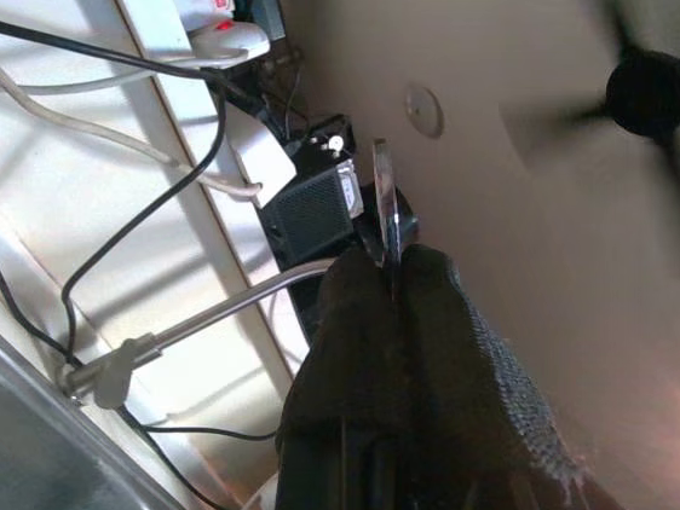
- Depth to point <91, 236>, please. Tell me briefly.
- Somewhere near 466 mm.
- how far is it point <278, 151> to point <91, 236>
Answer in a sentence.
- I'd say 196 mm.
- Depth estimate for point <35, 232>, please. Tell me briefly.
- About 440 mm.
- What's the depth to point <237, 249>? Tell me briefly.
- Roughly 524 mm from the viewpoint.
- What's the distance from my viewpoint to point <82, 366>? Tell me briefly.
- 453 mm, roughly.
